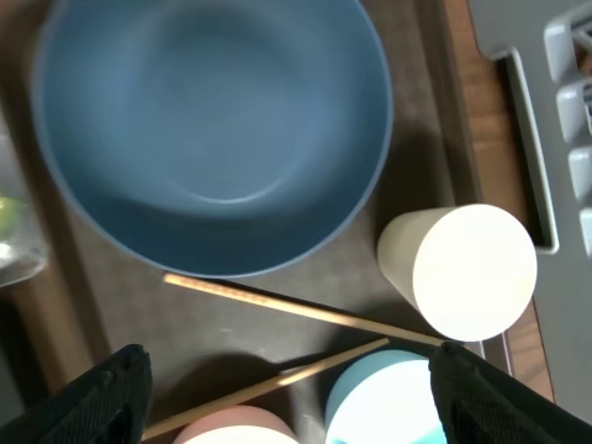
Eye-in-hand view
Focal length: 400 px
tool tip to the round dark blue dish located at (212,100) = 21.8 cm
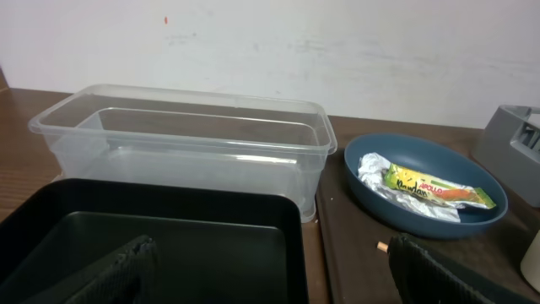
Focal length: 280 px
tool tip to the round dark blue dish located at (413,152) = 41.5 cm
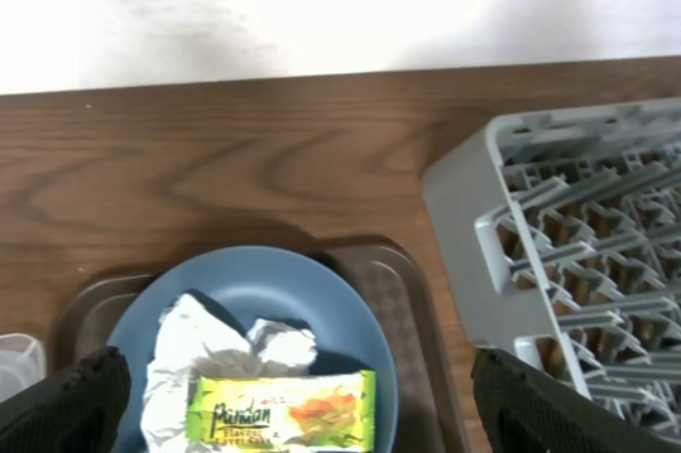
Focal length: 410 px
tool tip to the yellow-green snack wrapper = 22.1 cm
